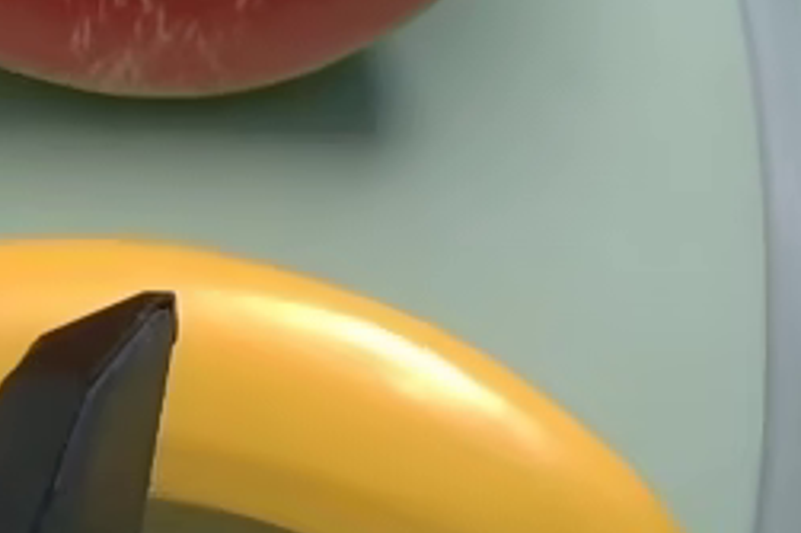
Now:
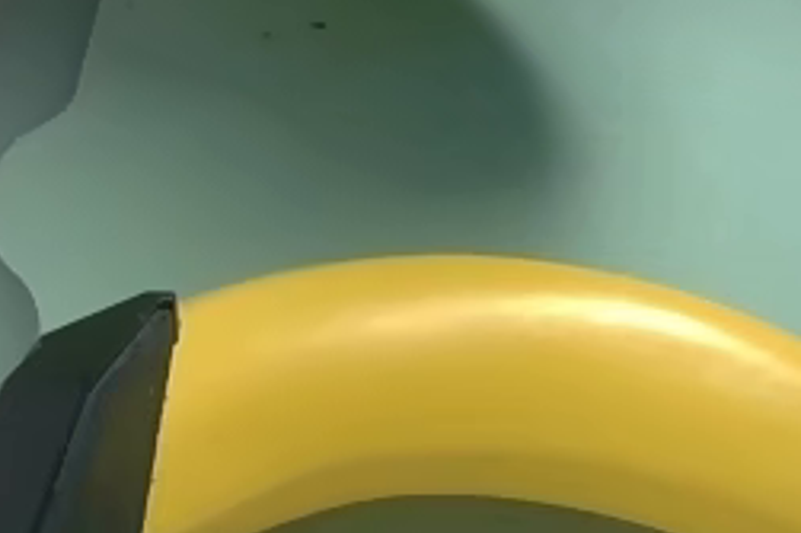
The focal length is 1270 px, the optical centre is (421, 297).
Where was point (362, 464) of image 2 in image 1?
hidden
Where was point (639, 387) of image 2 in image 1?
[327, 398]
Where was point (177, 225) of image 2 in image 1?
out of view
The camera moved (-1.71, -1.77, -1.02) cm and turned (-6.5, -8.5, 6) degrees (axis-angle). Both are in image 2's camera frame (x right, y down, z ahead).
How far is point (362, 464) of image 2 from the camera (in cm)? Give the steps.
In image 1: hidden, so can't triangulate
Depth: about 17.5 cm
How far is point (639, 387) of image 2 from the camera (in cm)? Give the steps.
In image 1: (327, 398)
Lens distortion: small
With the camera's turn undone = (327, 398) rotated by (6.5, 8.5, -6) degrees = (519, 253)
Disparity in y = 253 - 387 = -134 px
Pixels from centre = 253 - 297 = -44 px
Depth = (focal length * move down - pixels from centre * move ahead) / disparity = (1270 * (-1.77) - (-44) * (-1.02)) / (-134) = (-2247.9 - 44.88) / (-134) = -2292.78 / (-134) = 17.1 cm
